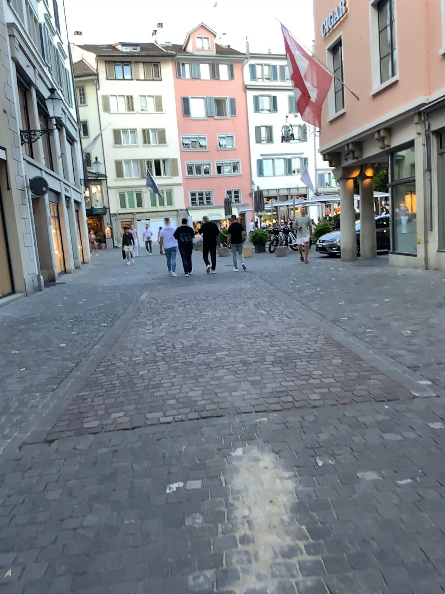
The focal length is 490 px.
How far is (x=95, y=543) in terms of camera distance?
2.07 meters

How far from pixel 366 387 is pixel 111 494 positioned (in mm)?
2050

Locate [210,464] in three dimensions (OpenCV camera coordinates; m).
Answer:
(-0.06, 0.93, 2.64)

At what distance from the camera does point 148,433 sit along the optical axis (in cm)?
314

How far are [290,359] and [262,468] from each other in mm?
2118

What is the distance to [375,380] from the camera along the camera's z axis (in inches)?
150

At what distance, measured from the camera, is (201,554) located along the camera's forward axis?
1906mm

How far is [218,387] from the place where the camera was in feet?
13.0

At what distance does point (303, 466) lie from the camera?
2.53 meters

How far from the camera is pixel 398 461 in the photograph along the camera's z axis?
8.20 feet

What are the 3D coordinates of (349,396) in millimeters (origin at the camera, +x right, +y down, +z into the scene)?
(912, 753, 3506)

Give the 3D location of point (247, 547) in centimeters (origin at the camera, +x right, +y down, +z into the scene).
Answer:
(10, 100, 192)

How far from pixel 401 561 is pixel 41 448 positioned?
7.37 feet

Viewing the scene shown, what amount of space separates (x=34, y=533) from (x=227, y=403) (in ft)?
5.41

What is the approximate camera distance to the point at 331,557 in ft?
6.01

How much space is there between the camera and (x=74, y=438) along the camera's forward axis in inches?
127
